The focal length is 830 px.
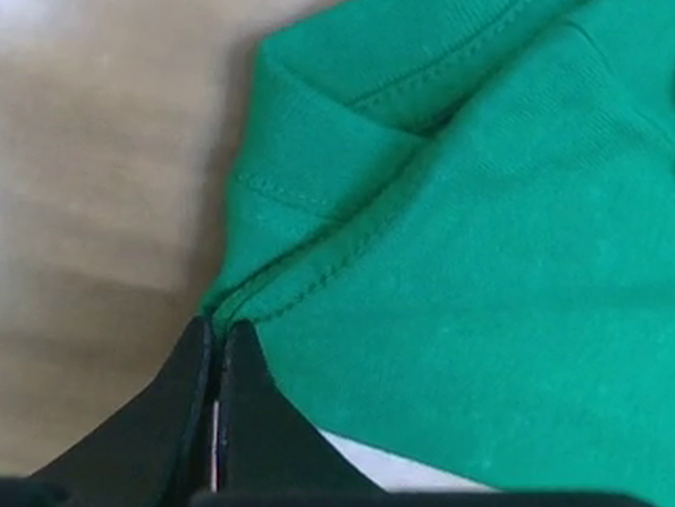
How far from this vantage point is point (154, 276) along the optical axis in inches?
5.98

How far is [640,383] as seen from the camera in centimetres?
19.7

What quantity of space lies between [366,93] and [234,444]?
0.294 ft

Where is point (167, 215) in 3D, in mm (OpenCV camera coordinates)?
(-32, -7, 150)

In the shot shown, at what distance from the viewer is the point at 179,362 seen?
119 millimetres

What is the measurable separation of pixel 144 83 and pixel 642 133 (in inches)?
4.19

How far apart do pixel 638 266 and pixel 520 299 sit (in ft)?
0.096

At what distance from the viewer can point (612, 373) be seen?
0.634ft

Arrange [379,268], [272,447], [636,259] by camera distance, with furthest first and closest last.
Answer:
[636,259] > [379,268] > [272,447]

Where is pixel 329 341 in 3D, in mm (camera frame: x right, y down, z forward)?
(-2, 18, 167)

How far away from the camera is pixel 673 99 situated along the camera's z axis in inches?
7.26

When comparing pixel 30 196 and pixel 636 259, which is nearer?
pixel 30 196

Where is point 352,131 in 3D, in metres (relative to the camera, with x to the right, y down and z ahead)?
(0.003, -0.023, 0.158)

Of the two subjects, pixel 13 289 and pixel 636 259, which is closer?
pixel 13 289

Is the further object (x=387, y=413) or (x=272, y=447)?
(x=387, y=413)

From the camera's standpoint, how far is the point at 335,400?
0.171 metres

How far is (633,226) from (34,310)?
126 mm

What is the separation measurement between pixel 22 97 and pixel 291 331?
6.7cm

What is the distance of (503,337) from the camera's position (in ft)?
0.592

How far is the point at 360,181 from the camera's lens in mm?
161

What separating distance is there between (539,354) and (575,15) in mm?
72

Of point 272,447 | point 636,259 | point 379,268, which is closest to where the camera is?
point 272,447

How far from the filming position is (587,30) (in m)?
0.170
